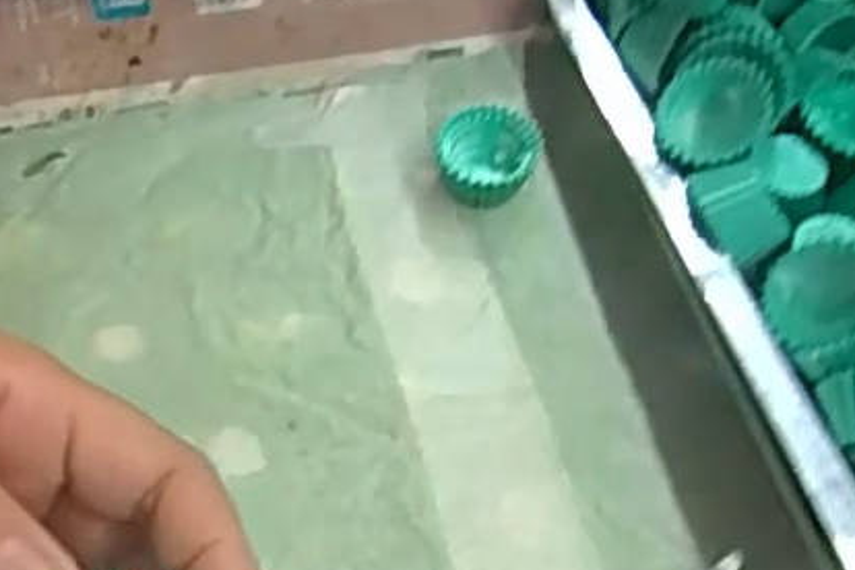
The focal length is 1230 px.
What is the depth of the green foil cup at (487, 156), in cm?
39.0
